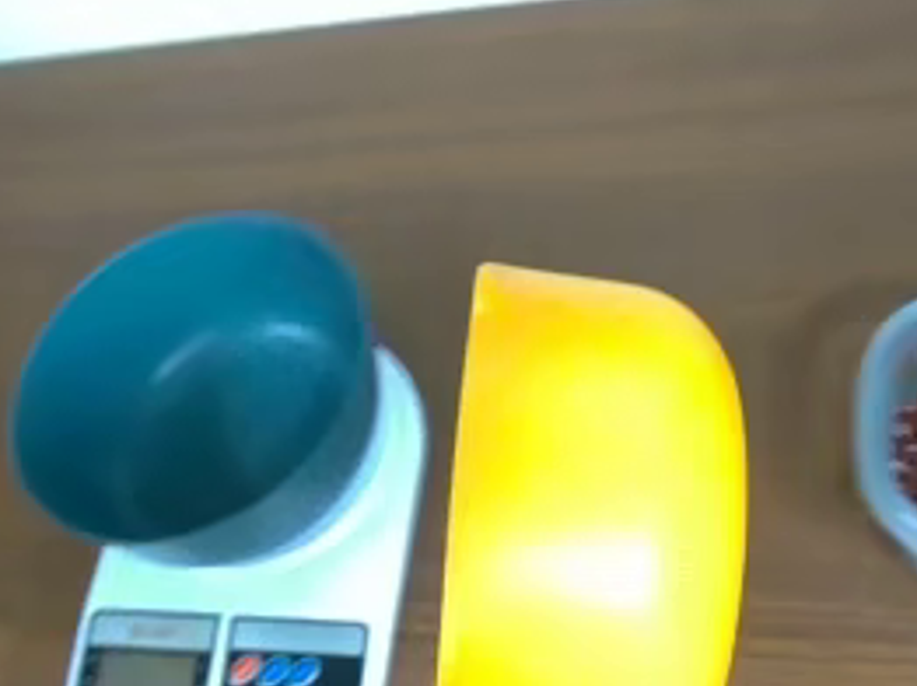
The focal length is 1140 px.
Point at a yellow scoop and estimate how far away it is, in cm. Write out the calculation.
Position in the image: (596, 523)
Endpoints: (446, 595), (735, 621)
Apparent span = √((735 − 446)² + (621 − 595)²) = 290 px
Actual span ≈ 2.7 cm
Distance = focal length × actual span ÷ apparent span = 1140 × 2.7 ÷ 290 = 10.6 cm
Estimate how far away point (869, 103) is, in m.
0.59
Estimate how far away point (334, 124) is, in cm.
69.2
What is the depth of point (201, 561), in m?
0.48
